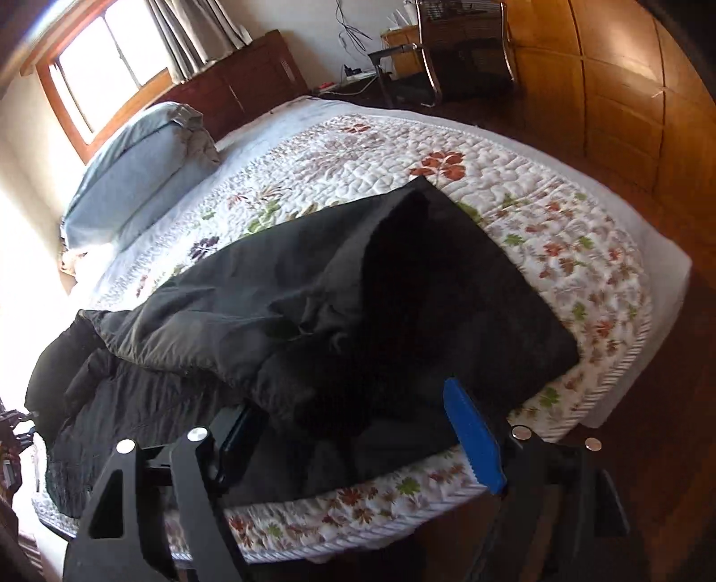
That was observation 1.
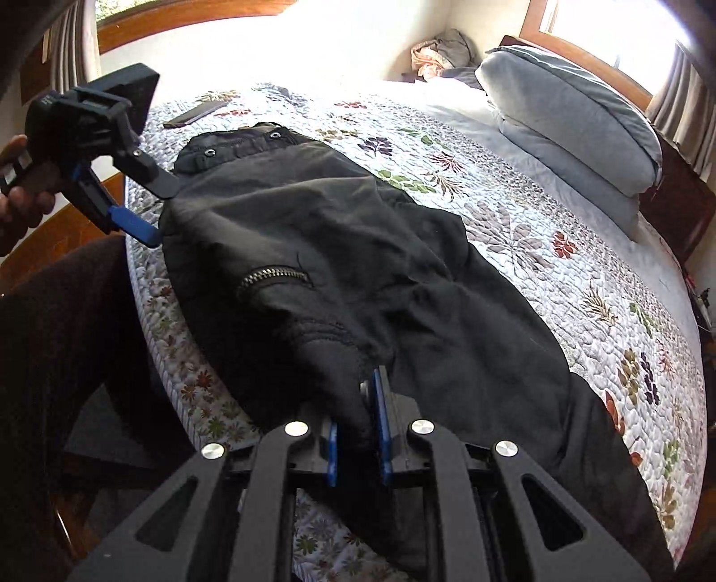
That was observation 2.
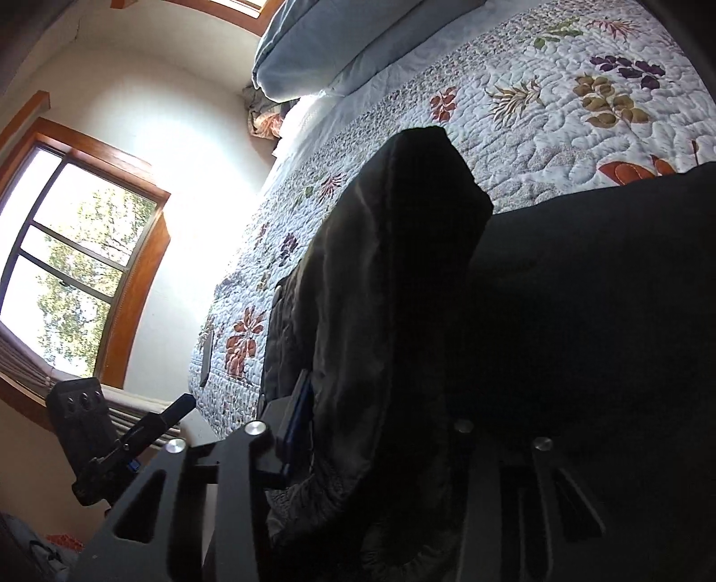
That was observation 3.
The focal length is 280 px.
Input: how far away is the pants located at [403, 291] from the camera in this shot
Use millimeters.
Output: Approx. 69 mm
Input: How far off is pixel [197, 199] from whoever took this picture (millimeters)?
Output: Approx. 1432 mm
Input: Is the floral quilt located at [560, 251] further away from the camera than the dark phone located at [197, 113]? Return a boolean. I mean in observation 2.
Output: False
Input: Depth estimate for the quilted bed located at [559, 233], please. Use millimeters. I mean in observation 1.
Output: Approx. 164 mm
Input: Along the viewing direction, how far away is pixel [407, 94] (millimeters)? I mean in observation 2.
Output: Approx. 799 mm
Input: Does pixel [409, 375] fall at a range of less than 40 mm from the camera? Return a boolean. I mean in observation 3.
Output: False
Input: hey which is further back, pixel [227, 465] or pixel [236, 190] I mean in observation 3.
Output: Pixel [236, 190]
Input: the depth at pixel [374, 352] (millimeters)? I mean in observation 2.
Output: Approx. 163 mm
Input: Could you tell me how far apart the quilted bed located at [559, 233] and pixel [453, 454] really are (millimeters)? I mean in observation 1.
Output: Approx. 174 mm
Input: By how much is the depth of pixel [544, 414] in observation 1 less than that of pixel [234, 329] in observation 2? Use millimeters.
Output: 56 mm
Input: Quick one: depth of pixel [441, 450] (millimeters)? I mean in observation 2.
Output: Approx. 67 mm
